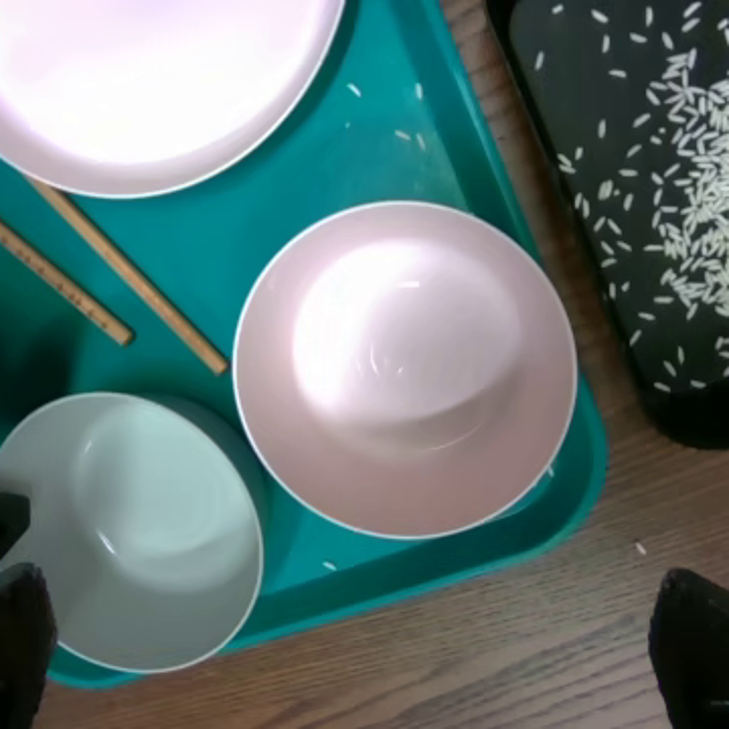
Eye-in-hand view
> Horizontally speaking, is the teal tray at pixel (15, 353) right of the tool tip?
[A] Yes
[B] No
[B] No
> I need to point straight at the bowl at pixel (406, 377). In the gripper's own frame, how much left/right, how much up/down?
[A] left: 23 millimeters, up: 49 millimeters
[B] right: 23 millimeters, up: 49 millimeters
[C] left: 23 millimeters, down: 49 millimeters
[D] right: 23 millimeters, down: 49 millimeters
[D] right: 23 millimeters, down: 49 millimeters
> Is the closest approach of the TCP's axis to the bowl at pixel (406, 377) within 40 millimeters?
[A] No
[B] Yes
[A] No
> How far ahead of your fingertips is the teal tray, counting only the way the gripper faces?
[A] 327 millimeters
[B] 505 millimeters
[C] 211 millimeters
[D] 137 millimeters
[C] 211 millimeters
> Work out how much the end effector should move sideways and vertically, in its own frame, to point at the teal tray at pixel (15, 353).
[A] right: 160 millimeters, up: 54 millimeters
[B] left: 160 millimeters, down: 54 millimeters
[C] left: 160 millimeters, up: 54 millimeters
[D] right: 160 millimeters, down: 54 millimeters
[B] left: 160 millimeters, down: 54 millimeters
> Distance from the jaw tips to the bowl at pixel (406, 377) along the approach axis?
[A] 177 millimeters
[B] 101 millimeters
[A] 177 millimeters
